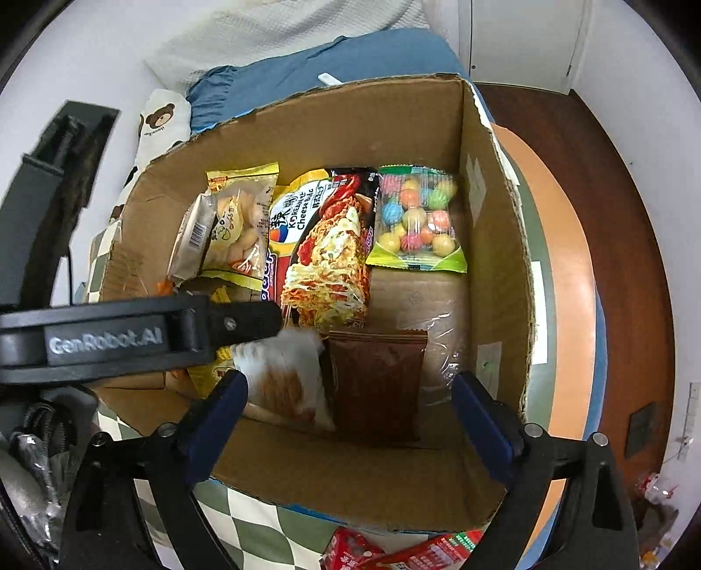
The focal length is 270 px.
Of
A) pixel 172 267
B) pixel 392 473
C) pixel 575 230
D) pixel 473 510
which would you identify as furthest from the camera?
pixel 172 267

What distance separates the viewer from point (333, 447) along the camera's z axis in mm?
163

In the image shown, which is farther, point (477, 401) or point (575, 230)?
point (575, 230)

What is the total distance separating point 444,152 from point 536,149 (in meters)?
1.372

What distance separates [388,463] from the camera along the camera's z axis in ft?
0.462

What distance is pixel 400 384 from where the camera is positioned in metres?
0.162

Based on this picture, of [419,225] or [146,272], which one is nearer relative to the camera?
[419,225]

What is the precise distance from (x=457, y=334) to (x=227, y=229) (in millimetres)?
208

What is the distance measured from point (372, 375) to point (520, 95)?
1.924m

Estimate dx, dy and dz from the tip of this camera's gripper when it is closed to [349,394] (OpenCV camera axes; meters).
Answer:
(-0.001, 0.027, 0.040)

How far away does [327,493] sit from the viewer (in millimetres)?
104

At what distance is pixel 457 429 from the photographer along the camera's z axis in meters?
0.166

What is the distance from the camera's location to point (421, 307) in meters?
0.194

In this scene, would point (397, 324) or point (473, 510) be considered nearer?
point (473, 510)

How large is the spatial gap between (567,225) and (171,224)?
400 millimetres

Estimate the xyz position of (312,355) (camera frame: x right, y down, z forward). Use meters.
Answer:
(-0.023, 0.038, 0.170)

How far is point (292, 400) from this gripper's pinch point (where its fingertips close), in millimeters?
70

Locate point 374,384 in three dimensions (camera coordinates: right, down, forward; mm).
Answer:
(16, 56, 165)

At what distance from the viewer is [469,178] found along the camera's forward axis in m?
0.164

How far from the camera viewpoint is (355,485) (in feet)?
0.374

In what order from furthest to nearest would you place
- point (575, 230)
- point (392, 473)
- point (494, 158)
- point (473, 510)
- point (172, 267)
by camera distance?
point (172, 267), point (575, 230), point (392, 473), point (494, 158), point (473, 510)

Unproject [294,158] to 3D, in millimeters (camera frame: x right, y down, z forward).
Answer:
(-48, -123, 216)

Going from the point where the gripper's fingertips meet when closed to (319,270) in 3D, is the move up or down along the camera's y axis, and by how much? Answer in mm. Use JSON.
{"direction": "up", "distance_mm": 55}

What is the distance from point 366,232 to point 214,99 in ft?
4.253

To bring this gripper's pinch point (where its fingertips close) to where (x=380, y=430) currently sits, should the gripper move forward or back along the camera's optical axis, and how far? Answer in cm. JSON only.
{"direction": "forward", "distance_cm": 3.8}

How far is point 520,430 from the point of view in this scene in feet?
0.214

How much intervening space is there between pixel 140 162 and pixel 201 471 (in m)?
1.344
